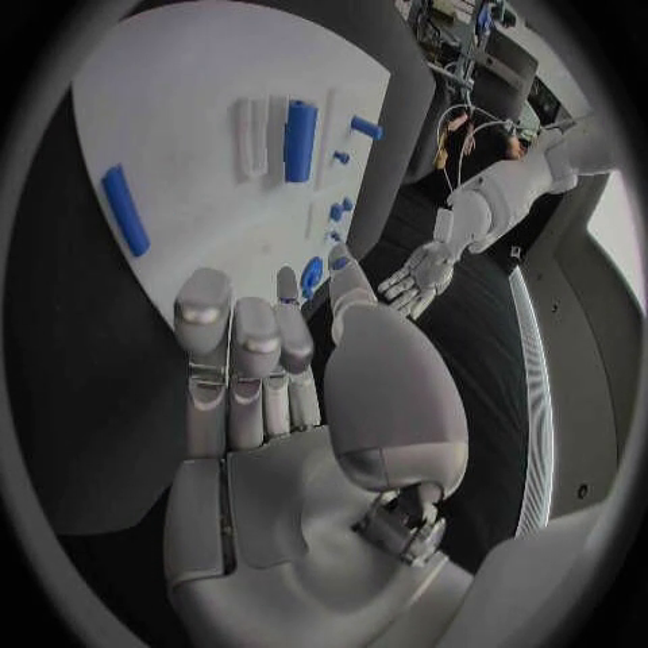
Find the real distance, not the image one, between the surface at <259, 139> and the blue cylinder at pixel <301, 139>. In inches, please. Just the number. 1.5
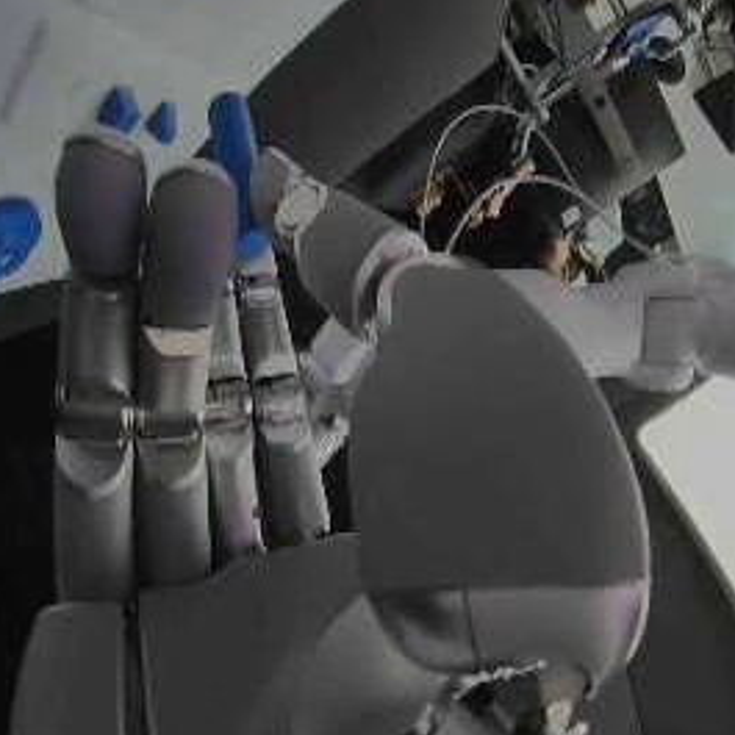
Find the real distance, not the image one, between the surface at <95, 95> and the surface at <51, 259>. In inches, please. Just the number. 6.4
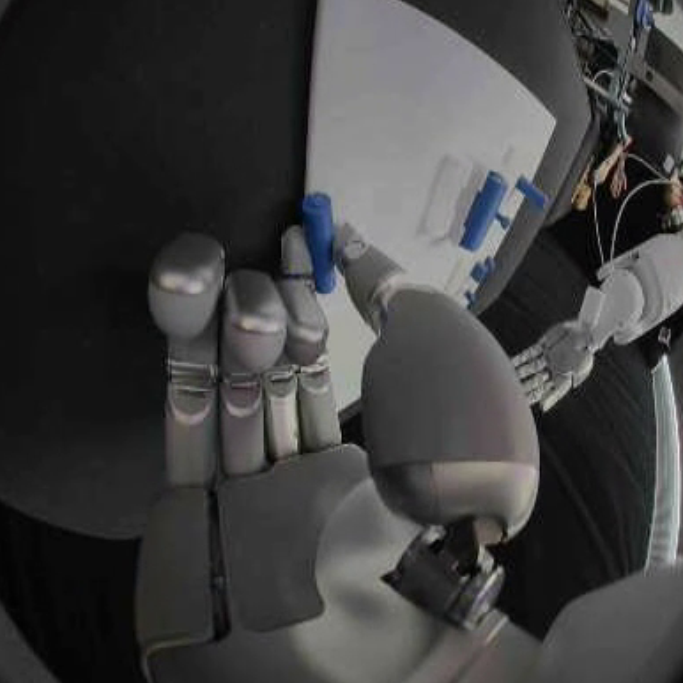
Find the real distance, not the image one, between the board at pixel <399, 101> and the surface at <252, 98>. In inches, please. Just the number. 3.1
